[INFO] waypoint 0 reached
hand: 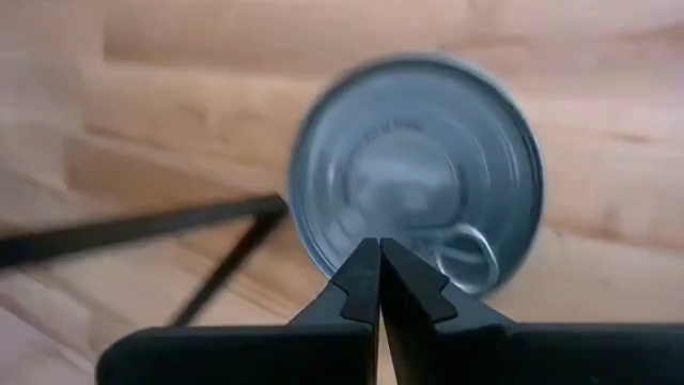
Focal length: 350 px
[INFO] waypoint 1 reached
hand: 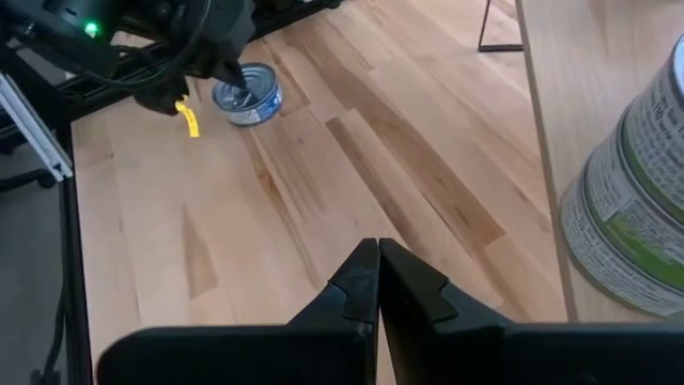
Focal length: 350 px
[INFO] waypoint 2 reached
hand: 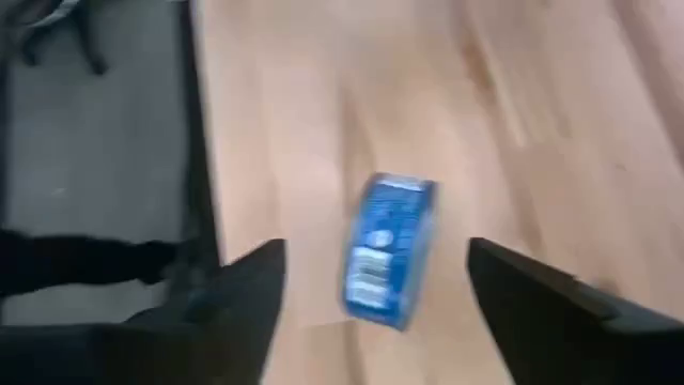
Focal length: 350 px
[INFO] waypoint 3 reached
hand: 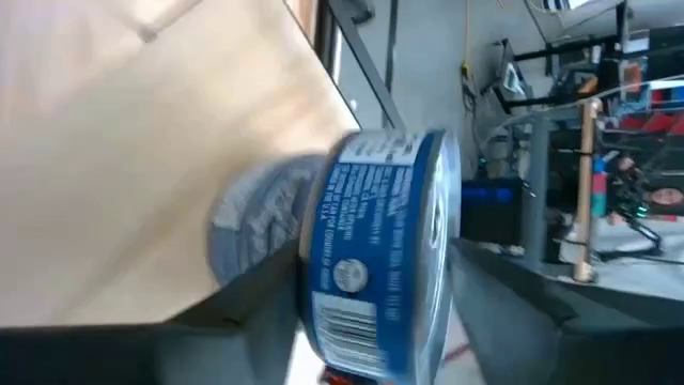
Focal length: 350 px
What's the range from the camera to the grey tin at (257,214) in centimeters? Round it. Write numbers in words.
Fourteen centimetres
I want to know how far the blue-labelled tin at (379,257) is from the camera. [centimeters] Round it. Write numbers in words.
Eight centimetres
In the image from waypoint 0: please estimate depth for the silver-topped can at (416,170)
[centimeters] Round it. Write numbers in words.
Fourteen centimetres
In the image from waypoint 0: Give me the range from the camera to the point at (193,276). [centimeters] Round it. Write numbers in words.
Twenty-one centimetres
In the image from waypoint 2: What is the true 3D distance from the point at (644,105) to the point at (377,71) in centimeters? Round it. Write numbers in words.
Eighteen centimetres
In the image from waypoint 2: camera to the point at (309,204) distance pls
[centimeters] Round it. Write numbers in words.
Twenty-six centimetres
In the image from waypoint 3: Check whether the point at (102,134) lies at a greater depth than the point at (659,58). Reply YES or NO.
NO
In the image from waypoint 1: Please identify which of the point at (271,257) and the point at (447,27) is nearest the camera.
The point at (271,257)
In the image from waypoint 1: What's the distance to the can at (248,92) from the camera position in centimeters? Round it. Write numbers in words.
Forty-five centimetres
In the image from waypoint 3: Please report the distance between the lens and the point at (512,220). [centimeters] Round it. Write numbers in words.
Two hundred twenty-two centimetres
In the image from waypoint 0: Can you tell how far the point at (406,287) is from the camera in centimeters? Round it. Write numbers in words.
Seven centimetres
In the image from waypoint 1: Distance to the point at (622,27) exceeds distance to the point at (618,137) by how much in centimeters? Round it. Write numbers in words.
Eleven centimetres
